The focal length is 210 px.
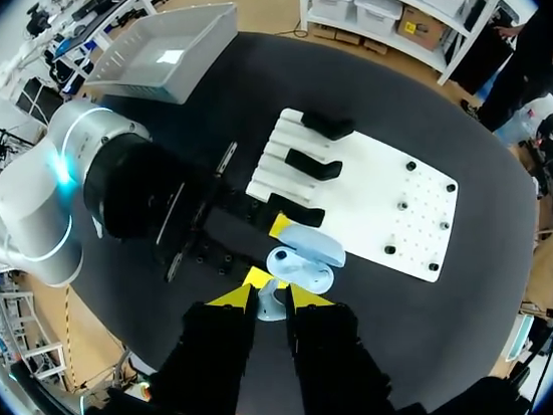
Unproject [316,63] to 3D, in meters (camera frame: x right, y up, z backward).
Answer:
(0.069, 0.249, -0.303)

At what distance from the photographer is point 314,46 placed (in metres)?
0.312

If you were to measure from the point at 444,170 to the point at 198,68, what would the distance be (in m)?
0.438

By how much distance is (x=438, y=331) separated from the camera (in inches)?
8.37

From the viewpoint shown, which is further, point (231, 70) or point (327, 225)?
point (231, 70)

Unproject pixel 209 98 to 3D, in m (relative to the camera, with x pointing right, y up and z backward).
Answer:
(-0.112, 0.181, -0.309)

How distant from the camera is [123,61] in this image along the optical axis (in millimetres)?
347

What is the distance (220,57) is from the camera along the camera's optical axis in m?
0.325

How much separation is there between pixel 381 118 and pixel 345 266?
22.5 centimetres

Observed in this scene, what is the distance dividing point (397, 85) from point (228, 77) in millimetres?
298

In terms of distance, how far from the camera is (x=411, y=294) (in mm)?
230

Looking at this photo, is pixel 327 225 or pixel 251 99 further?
pixel 251 99

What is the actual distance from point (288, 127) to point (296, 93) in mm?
69

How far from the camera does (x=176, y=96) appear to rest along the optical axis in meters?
0.288

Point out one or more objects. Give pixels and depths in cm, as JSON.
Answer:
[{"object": "small white earbud", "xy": [269, 306], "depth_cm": 10.0}]

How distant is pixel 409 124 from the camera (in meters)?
0.269

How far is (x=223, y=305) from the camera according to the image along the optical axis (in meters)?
0.081

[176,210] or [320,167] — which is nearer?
[176,210]
